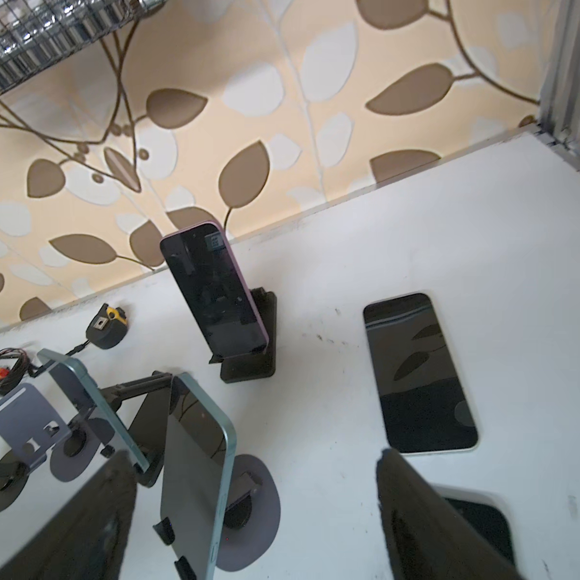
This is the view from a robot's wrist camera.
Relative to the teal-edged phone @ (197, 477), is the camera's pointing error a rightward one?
yes

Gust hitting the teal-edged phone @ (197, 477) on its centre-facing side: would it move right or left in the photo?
left

